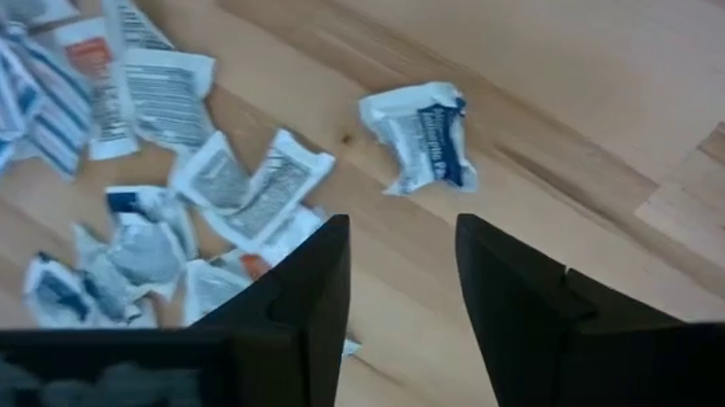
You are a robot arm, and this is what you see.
The distance separating the blue-striped packet at (59,126) from the fingertips is 189 mm.
In the gripper's own frame, the small white packet at (414,114)'s up/down displacement from the approach line is 14 mm up.
The approach-axis offset between the TCP and the small white packet at (414,114) is 69 mm.
